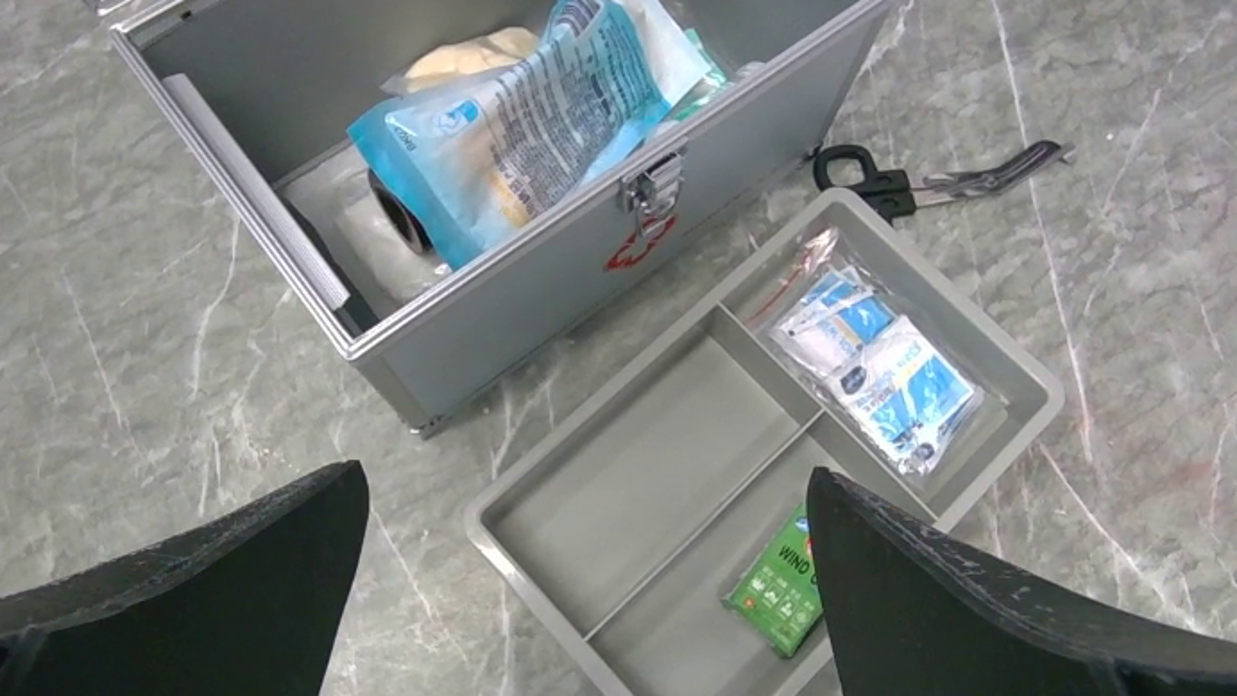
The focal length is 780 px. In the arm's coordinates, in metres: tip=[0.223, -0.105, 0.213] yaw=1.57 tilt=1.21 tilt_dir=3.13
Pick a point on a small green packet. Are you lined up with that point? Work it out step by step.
Small green packet: pixel (772, 598)
Where the gripper would land if lowered vertically: (578, 575)
Offset right in the picture ≈ 0.081 m
Offset up in the picture ≈ -0.010 m
Picture right, in the arm's axes = (cos(yaw), sin(yaw)) = (cos(1.57), sin(1.57)) = (0.001, 1.000)
Picture up, in the arm's axes = (-sin(yaw), cos(yaw)) = (-1.000, 0.001)
Move = offset right × picture right + offset up × picture up = 0.081 × (0.001, 1.000) + (-0.010) × (-1.000, 0.001) = (0.010, 0.081) m
Target = tip + move = (0.223, -0.105) + (0.010, 0.081) = (0.233, -0.024) m
Distance to move = √(0.010² + 0.081²) = 0.082 m
Lined up (within 0.02 m)? 0.082 ≥ 0.02, so no
